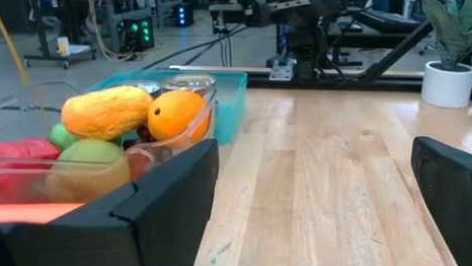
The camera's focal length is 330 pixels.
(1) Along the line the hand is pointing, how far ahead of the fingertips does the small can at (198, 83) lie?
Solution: About 399 mm
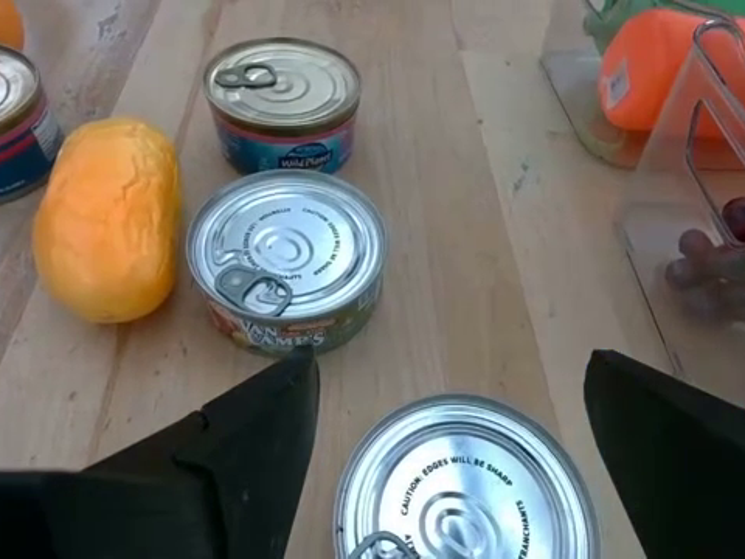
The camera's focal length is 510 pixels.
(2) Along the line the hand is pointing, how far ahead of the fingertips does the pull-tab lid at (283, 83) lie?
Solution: About 200 mm
